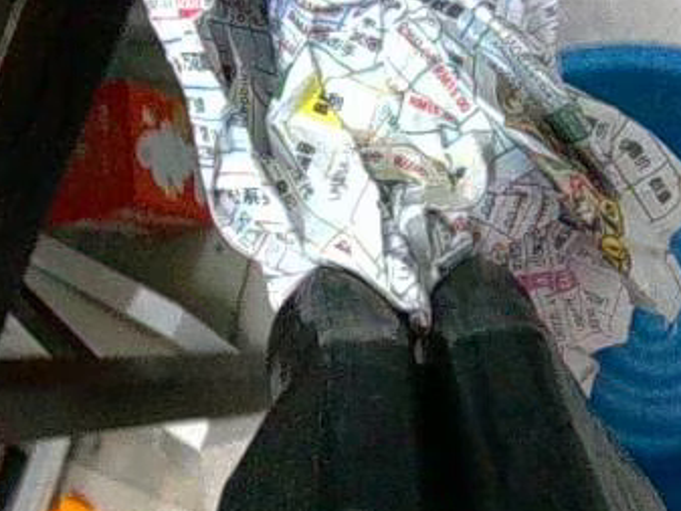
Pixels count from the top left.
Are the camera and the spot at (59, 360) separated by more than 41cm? yes
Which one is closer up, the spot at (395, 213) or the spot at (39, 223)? the spot at (395, 213)
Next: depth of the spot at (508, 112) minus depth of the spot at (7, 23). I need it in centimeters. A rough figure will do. approximately -24cm
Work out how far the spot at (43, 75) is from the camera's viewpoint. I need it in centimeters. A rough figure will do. approximately 37cm
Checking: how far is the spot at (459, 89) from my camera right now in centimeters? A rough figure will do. approximately 10cm
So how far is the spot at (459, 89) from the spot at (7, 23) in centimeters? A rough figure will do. approximately 30cm
